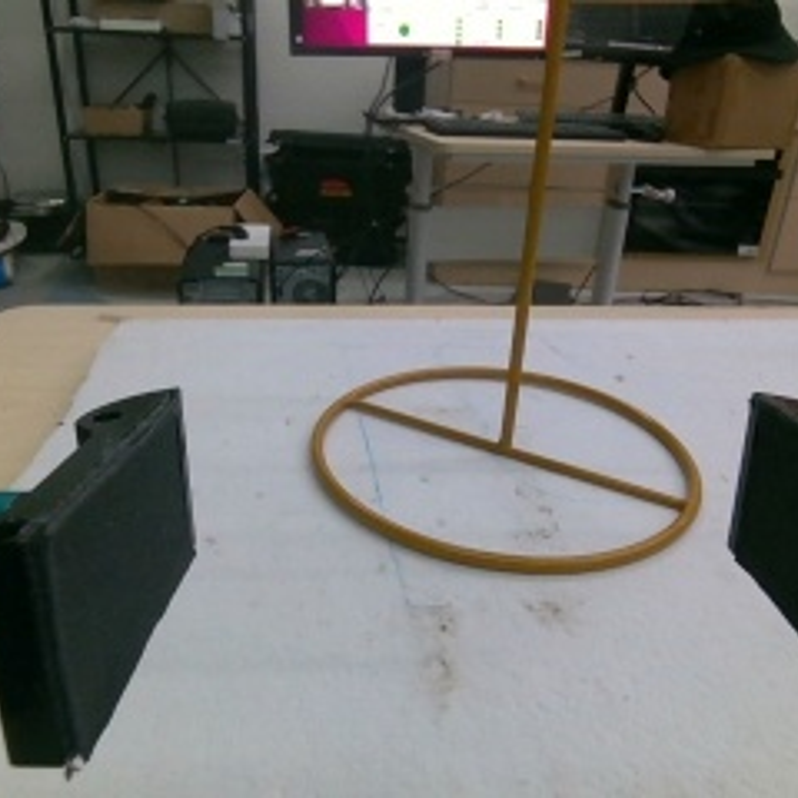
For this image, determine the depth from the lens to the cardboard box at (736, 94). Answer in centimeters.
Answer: Looks like 150.3 cm.
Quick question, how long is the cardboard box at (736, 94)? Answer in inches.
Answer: Roughly 11.1 in.
